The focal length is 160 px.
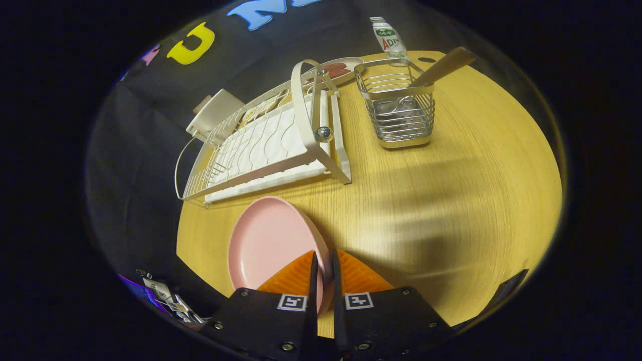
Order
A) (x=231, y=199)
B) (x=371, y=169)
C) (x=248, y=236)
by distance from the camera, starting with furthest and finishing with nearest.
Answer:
(x=231, y=199), (x=248, y=236), (x=371, y=169)

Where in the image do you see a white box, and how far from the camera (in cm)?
(213, 115), 39.0 cm

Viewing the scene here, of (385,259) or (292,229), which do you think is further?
(292,229)

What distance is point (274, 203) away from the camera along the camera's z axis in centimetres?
19.9

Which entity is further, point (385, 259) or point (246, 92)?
point (246, 92)

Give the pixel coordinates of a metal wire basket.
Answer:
[401, 108]

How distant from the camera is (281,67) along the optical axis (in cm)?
46.5

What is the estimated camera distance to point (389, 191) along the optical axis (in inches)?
6.59

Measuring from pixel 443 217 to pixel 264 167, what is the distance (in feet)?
0.61

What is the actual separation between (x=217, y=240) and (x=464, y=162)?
0.44 m

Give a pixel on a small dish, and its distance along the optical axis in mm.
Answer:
(341, 67), 349 mm

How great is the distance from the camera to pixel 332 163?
0.507ft

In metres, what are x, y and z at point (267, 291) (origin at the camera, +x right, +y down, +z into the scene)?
(-0.034, 0.070, 0.072)

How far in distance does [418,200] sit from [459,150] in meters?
0.09

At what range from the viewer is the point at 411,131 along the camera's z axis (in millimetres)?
159

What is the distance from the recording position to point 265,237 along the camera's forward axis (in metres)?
0.20

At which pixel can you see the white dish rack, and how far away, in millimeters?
(266, 145), 322 millimeters

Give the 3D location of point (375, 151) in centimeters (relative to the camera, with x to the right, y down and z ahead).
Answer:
(6.4, -5.2, 20.0)

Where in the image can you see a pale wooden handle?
[444, 64]

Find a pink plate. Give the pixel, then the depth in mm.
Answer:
(268, 243), 199 mm

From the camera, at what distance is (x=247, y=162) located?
330mm

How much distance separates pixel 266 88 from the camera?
0.56m

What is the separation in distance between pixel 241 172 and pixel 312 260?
11.46 inches
